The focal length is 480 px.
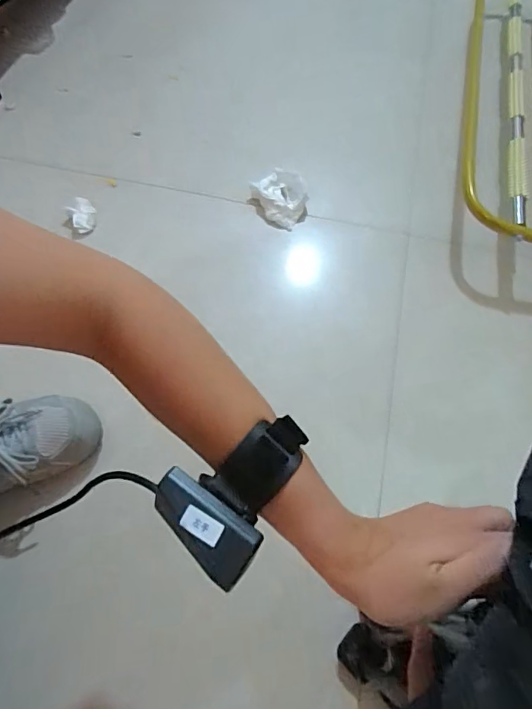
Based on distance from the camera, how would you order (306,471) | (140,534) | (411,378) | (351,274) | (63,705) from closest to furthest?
(306,471), (63,705), (140,534), (411,378), (351,274)

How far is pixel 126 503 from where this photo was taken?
1.961ft

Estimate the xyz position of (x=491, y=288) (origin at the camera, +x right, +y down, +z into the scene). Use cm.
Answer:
(35.1, -10.7, 72.0)

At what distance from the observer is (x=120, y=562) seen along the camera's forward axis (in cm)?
57.1

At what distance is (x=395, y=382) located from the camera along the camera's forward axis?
653mm

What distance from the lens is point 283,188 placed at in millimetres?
771

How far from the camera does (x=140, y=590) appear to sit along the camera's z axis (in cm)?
55.9

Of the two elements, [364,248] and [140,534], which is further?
[364,248]

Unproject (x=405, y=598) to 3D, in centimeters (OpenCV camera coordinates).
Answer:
(7.6, 12.7, 27.4)

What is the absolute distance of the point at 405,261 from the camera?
72.7cm

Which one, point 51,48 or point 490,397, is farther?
point 51,48

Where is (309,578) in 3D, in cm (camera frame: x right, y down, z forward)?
(4.9, 23.5, 55.1)

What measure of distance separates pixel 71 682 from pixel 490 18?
140.4 cm

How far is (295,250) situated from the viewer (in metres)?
0.742

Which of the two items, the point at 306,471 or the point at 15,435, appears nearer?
the point at 306,471

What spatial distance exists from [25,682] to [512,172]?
3.159 ft

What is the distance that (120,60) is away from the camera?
0.981 m

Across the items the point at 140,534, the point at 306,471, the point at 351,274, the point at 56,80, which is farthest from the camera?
the point at 56,80

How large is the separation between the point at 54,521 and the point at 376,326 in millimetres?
476

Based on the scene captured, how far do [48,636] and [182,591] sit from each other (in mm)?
136

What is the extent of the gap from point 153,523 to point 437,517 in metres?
0.380

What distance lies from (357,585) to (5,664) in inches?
16.37

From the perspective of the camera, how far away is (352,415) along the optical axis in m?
0.643
